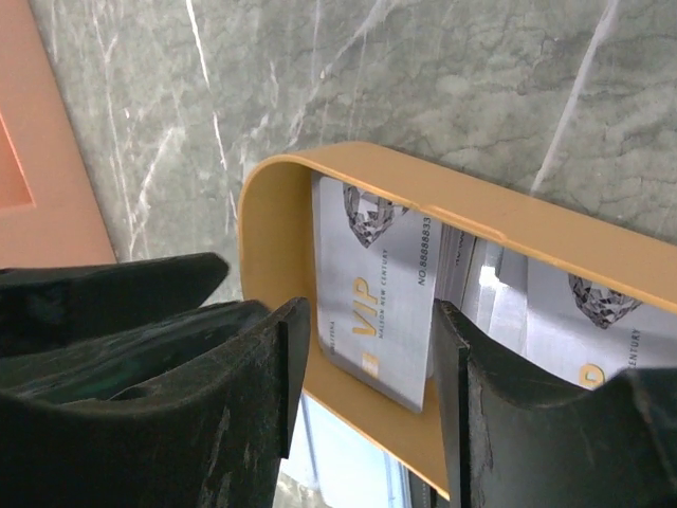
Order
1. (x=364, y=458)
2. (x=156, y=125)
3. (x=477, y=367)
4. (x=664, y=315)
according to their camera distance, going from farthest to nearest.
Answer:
(x=156, y=125) → (x=364, y=458) → (x=664, y=315) → (x=477, y=367)

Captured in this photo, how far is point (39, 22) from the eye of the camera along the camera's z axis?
36.3cm

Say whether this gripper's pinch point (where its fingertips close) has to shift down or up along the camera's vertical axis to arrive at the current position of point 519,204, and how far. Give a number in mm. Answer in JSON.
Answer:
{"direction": "up", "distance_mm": 33}

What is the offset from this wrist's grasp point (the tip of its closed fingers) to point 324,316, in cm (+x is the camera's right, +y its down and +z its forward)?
(-1.6, 0.9, 5.0)

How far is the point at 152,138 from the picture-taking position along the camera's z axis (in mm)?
304

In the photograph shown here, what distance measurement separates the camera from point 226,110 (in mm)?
241

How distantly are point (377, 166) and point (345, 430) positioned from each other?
0.155 m

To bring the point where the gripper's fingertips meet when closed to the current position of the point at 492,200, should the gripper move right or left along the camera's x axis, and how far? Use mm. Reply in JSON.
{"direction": "right", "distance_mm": 36}

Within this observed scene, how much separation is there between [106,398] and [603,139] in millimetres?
164

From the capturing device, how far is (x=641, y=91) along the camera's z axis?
0.372 ft

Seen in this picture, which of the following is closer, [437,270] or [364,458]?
[437,270]

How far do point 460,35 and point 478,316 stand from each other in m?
0.095

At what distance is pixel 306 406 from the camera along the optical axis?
0.266 m

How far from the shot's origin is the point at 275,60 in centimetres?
20.5

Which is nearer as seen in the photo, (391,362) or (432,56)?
(432,56)

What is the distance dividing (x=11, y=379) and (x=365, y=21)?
155 mm

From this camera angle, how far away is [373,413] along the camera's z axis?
0.182m

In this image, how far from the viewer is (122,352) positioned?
0.474ft

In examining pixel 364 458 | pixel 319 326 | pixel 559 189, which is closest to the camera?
pixel 559 189

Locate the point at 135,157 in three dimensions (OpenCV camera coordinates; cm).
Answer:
(-13.8, -6.7, 33.0)

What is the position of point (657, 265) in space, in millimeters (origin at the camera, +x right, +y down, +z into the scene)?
(80, 3, 106)

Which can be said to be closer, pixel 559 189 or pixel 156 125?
pixel 559 189

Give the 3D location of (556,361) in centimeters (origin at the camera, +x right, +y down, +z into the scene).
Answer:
(7.0, 3.5, 14.1)

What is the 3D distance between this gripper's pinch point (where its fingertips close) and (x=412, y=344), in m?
0.030

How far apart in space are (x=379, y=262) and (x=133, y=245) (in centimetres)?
28.1

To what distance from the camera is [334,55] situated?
0.595ft

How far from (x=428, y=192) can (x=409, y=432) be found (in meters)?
0.095
